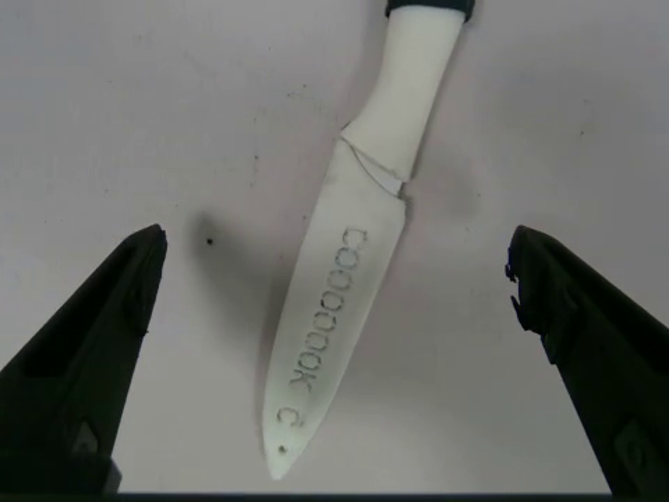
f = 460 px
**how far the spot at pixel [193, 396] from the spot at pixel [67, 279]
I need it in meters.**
approx. 0.052 m

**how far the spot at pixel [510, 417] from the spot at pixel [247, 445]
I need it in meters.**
approx. 0.086 m

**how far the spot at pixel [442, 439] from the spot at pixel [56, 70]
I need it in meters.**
approx. 0.159 m

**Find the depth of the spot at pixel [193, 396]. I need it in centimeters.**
approx. 14.1 cm

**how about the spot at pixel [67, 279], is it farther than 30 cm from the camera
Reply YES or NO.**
NO

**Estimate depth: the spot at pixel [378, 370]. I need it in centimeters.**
approx. 14.2 cm

